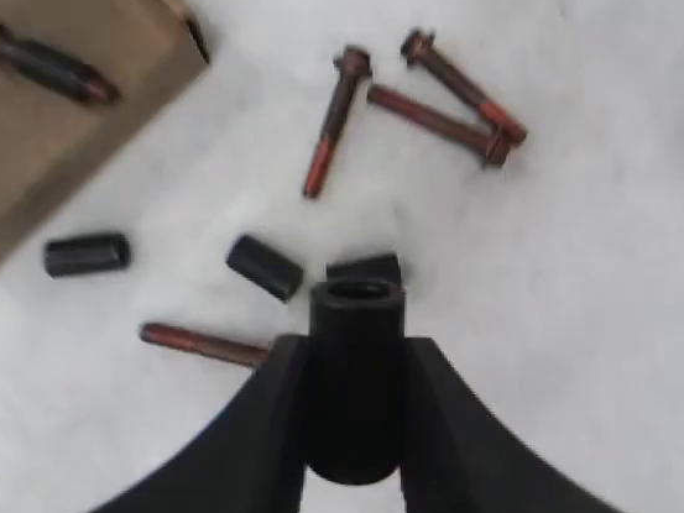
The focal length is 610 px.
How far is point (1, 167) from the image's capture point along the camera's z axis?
308 millimetres

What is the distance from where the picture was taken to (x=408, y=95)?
1.007 ft

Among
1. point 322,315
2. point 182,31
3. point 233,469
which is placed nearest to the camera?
point 233,469

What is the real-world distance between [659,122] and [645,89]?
0.019 meters

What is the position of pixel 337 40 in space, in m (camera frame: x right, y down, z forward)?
(-0.003, -0.112, 0.311)

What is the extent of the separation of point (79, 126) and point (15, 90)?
0.039 meters

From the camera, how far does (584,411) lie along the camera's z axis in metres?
0.289

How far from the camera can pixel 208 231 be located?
0.996 ft

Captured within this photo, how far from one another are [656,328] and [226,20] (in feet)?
0.858

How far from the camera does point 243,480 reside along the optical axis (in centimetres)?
7.1

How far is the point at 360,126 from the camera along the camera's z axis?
1.005 ft

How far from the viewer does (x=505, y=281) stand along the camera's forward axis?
0.974 ft

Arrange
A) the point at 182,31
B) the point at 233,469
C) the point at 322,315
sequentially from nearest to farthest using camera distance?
the point at 233,469 < the point at 322,315 < the point at 182,31

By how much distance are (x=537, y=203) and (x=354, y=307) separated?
0.220 meters

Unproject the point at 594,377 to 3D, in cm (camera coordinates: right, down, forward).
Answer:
(11.8, 5.6, 29.1)

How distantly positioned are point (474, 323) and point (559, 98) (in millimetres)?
122

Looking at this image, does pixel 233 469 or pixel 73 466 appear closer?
pixel 233 469

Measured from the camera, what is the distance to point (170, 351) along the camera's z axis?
297mm

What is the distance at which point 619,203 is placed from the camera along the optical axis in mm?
299

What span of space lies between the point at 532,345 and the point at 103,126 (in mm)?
223

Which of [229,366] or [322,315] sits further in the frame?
[229,366]

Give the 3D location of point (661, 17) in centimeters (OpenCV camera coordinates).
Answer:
(16.3, -12.2, 30.7)

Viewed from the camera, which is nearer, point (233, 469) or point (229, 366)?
point (233, 469)
